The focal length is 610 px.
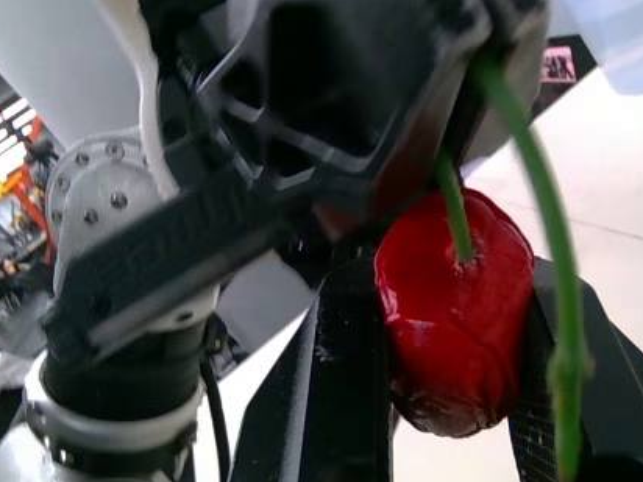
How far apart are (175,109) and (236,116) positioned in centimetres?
4.2

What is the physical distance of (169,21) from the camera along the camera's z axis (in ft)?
0.421

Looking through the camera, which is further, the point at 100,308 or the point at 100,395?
the point at 100,395

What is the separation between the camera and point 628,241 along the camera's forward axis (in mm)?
430

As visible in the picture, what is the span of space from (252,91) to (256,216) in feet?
0.077

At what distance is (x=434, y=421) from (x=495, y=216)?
0.084 ft

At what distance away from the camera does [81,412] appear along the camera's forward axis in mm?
234

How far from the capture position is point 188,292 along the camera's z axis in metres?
0.104

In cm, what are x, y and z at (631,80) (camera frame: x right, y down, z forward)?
(32.4, -16.9, 60.6)

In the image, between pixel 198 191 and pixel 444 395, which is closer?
pixel 444 395

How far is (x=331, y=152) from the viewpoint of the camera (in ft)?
0.240

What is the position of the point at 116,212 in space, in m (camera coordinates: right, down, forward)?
(-0.067, -0.009, 0.207)

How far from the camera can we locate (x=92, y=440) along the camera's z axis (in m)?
0.232

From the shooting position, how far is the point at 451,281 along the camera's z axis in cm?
6.9

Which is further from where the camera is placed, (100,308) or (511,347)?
(100,308)

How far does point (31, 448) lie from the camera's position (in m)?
0.246
